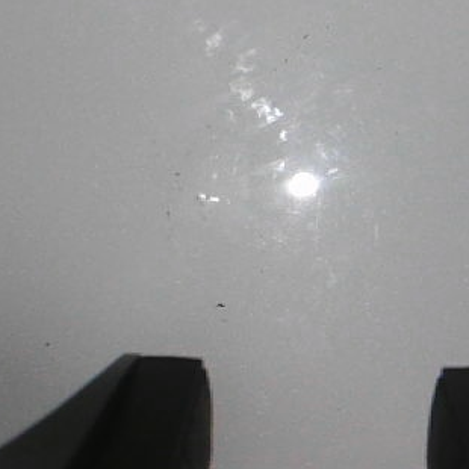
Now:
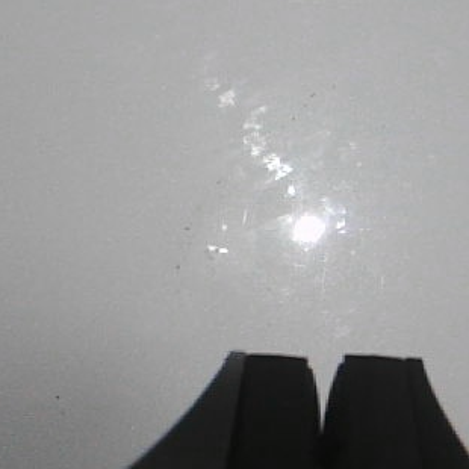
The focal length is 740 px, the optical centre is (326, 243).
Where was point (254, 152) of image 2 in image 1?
[245, 95]
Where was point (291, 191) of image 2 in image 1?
[283, 136]
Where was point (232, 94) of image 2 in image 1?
[219, 36]
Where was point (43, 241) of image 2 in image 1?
[27, 186]
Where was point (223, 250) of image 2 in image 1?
[213, 196]
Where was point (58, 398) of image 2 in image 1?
[46, 345]
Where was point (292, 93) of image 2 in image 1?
[284, 34]
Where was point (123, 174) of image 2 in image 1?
[109, 118]
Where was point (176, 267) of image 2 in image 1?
[165, 213]
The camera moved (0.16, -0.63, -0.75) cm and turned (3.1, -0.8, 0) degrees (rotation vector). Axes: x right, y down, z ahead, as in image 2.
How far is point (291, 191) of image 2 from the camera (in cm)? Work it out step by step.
Match in image 1: (283, 136)
Lens distortion: small
Without the rotation = (283, 136) rotated by (-3.1, 0.8, 0) degrees = (294, 177)
Parallax in y = 177 - 191 = -14 px
Pixels from centre = 177 - 243 = -66 px
Depth = (focal length × move down - pixels from centre × move ahead) / parallax = (740 × (-0.63) - (-66) × (-0.75)) / (-14) = (-466.2 - 49.5) / (-14) = -515.7 / (-14) = 36.8 cm
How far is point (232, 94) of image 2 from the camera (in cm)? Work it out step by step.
Match in image 1: (219, 36)
Lens distortion: small
Without the rotation = (219, 36) rotated by (-3.1, 0.8, 0) degrees = (231, 79)
Parallax in y = 79 - 94 = -15 px
Pixels from centre = 79 - 243 = -164 px
Depth = (focal length × move down - pixels from centre × move ahead) / parallax = (740 × (-0.63) - (-164) × (-0.75)) / (-15) = (-466.2 - 123) / (-15) = -589.2 / (-15) = 39.3 cm
